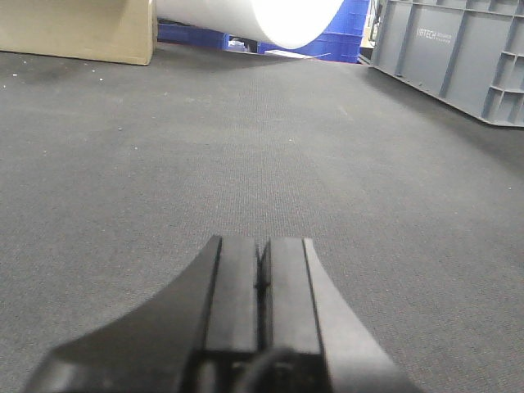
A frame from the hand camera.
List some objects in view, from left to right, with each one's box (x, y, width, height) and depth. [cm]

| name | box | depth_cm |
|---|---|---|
| cardboard box | [0, 0, 157, 65] | 91.3 |
| white cylinder | [157, 0, 186, 49] | 110.0 |
| blue plastic crate | [158, 23, 71, 26] | 127.3 |
| blue plastic crate | [258, 33, 104, 30] | 153.6 |
| gray plastic crate | [372, 0, 152, 127] | 83.0 |

